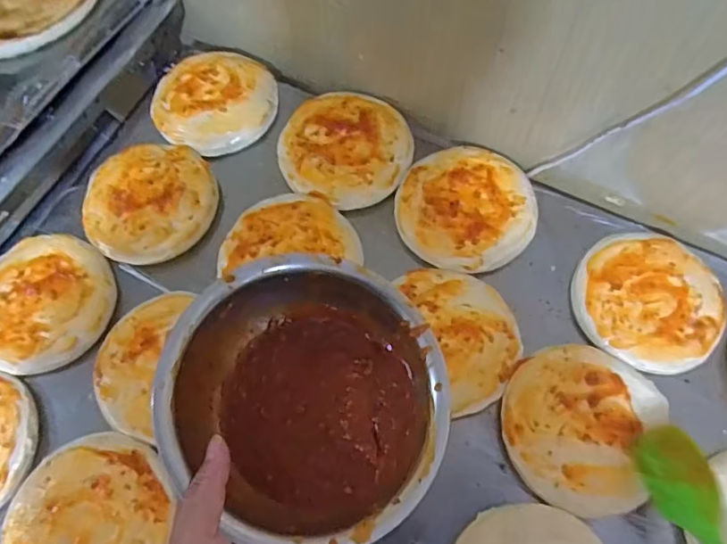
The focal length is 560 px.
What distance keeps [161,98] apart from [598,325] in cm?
55.8

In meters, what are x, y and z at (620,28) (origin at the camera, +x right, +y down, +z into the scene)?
(0.204, -0.193, 0.444)

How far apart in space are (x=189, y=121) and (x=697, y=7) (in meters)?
0.514

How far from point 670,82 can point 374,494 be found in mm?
399

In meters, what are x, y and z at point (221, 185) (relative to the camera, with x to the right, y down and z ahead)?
(-0.168, -0.102, 0.659)

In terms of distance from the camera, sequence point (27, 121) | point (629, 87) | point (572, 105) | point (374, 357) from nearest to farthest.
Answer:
point (374, 357), point (629, 87), point (572, 105), point (27, 121)

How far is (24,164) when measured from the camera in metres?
0.618

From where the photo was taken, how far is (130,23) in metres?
0.675

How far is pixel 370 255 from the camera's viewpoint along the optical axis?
624 millimetres

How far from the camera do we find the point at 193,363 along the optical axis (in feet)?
1.251

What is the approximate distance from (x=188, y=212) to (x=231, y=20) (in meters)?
0.280

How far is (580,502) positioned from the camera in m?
0.497

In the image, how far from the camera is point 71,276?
58.9 centimetres

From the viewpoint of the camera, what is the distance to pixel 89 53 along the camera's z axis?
0.653 m

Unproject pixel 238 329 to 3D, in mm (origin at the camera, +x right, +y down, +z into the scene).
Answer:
(-97, 44, 431)

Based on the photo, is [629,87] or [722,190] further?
[722,190]

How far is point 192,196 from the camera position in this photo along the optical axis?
2.028 ft

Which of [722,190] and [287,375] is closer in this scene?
[287,375]

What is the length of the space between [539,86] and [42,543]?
615mm

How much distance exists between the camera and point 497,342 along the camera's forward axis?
0.557m

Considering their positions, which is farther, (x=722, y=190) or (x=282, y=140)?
(x=282, y=140)

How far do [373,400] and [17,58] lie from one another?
0.552 metres

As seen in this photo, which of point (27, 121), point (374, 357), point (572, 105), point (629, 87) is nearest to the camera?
point (374, 357)
